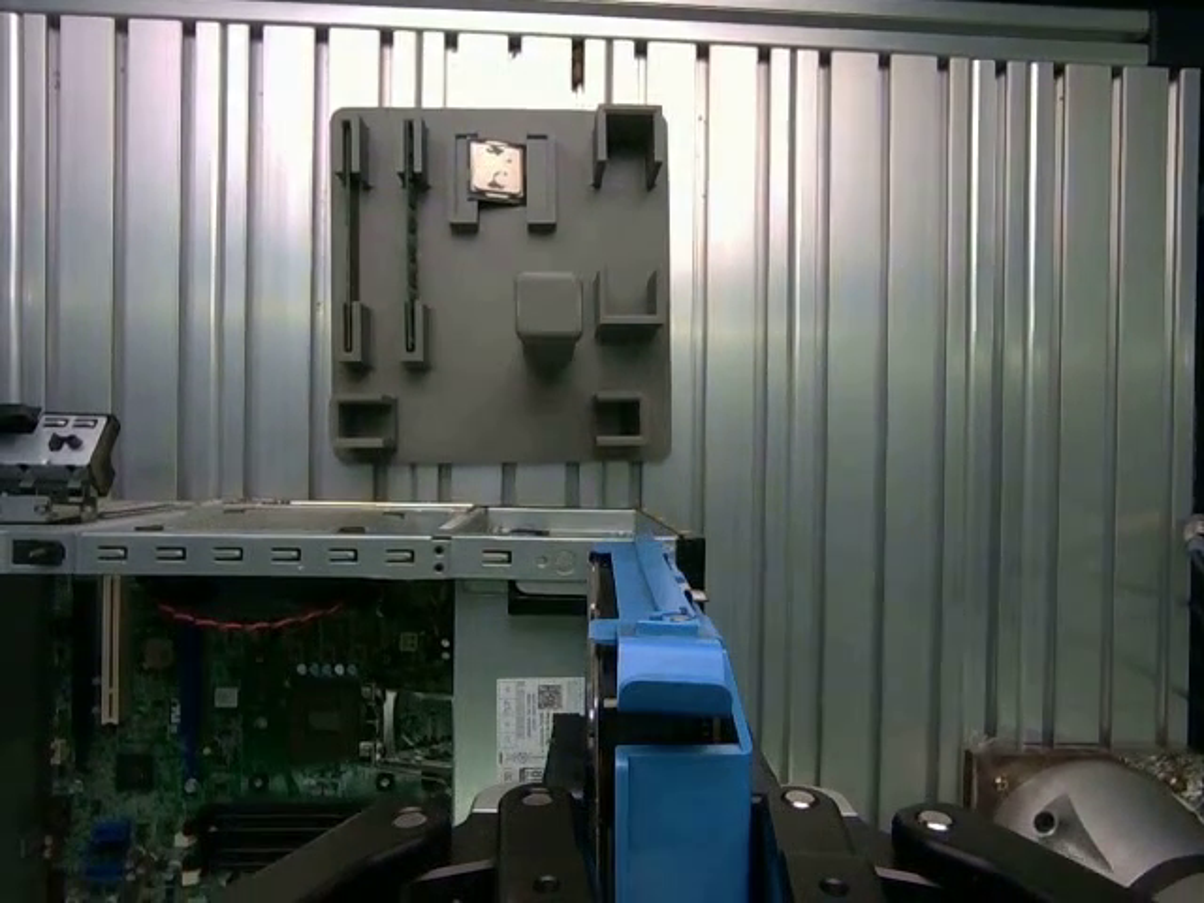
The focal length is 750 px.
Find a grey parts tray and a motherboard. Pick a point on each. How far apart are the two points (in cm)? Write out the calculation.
Grey parts tray: at (499, 236), depth ≈ 45.3 cm
Motherboard: at (232, 715), depth ≈ 43.7 cm
Offset in the image plane ≈ 32.8 cm
Depth offset = 45.3 − 43.7 = 1.6 cm
Total distance = √(offset in the image plane² + depth offset²) = √(32.8² + 1.6²) = 32.8 cm
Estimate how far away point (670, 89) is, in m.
0.469
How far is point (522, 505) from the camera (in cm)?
46.2
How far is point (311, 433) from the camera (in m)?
0.455
